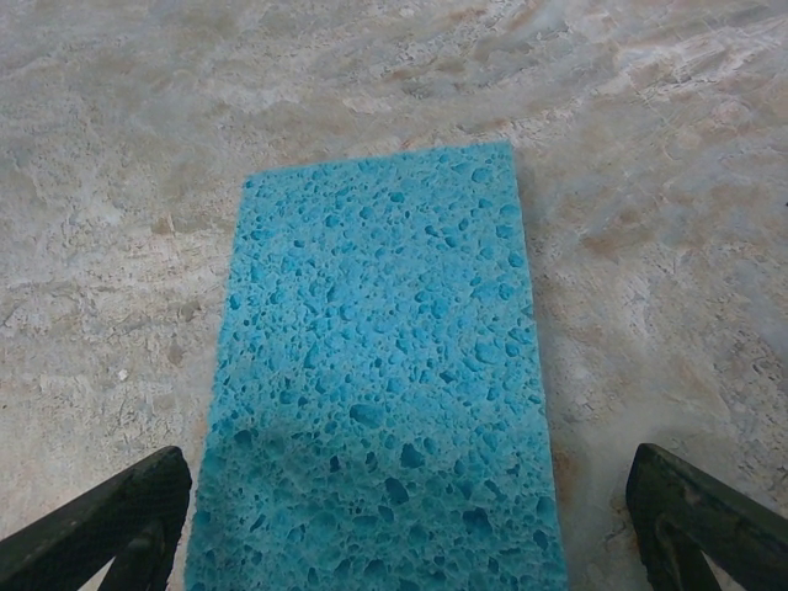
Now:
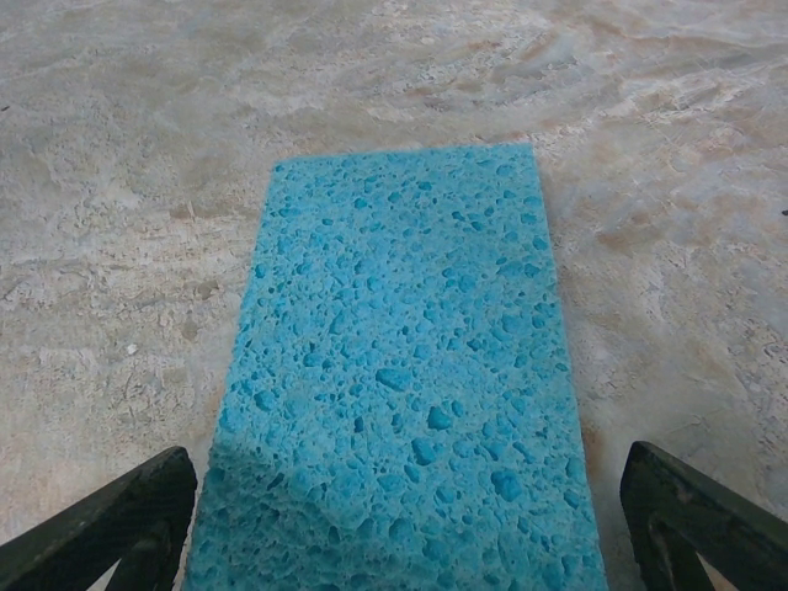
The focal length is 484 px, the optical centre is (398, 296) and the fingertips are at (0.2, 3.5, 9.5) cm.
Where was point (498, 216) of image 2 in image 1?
[472, 229]
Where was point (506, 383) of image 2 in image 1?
[479, 417]
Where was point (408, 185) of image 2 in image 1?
[380, 197]
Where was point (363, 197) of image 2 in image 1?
[335, 214]
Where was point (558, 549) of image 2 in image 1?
[527, 590]
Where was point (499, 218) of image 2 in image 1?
[473, 232]
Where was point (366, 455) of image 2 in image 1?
[342, 495]
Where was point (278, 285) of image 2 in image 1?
[253, 316]
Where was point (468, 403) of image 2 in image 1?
[441, 439]
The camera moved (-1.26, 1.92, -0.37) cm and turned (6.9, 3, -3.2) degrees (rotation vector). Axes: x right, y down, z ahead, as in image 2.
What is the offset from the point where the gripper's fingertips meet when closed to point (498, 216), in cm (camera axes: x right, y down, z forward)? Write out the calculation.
Same point in image 1: (472, 229)
Lens distortion: small
With the camera's turn undone = (472, 229) rotated by (-6.9, -3, 3.2) degrees = (448, 291)
Disparity in y = 291 - 216 = 75 px
Pixels from centre = 291 - 296 = -5 px
Depth = (focal length * move down - pixels from centre * move ahead) / disparity = (484 * 1.92 - (-5) * (-0.37)) / 75 = (929.28 - 1.85) / 75 = 927.43 / 75 = 12.4 cm
Right of the camera = (x - centre x) * depth / focal length = (498 - 398) * 12.4 / 484 = 2.6 cm
Down from the camera = (y - centre y) * depth / focal length = (216 - 296) * 12.4 / 484 = -2.0 cm
Offset = (right, down, depth) - fingertips = (2.6, -2.0, 12.4) - (0.2, 3.5, 9.5) = (2.4, -5.5, 2.9) cm
Would closing now pinch that exact spot? no
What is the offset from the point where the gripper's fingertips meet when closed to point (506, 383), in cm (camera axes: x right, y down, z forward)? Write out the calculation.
Same point in image 1: (479, 417)
Lens distortion: small
With the camera's turn undone = (479, 417) rotated by (-6.9, -3, 3.2) degrees = (447, 484)
Disparity in y = 484 - 383 = 101 px
Pixels from centre = 484 - 296 = 188 px
Depth = (focal length * move down - pixels from centre * move ahead) / disparity = (484 * 1.92 - 188 * (-0.37)) / 101 = (929.28 - (-69.56)) / 101 = 998.84 / 101 = 9.9 cm
Right of the camera = (x - centre x) * depth / focal length = (506 - 398) * 9.9 / 484 = 2.2 cm
Down from the camera = (y - centre y) * depth / focal length = (383 - 296) * 9.9 / 484 = 1.8 cm
Offset = (right, down, depth) - fingertips = (2.2, 1.8, 9.9) - (0.2, 3.5, 9.5) = (2.0, -1.7, 0.4) cm
Would closing now pinch that exact spot? maybe
